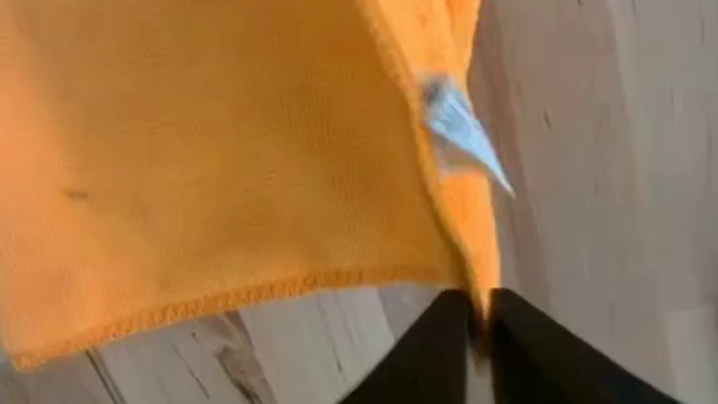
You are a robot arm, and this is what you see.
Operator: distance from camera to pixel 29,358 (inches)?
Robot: I'd say 7 in.
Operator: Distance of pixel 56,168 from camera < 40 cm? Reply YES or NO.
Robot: YES
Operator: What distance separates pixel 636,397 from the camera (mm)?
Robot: It's roughly 61 mm from the lens.
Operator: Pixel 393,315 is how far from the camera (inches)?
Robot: The camera is 7 in from pixel 393,315.
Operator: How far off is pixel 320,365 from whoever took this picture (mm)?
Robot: 193 mm from the camera.
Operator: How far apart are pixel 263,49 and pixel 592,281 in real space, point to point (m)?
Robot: roughly 0.12 m
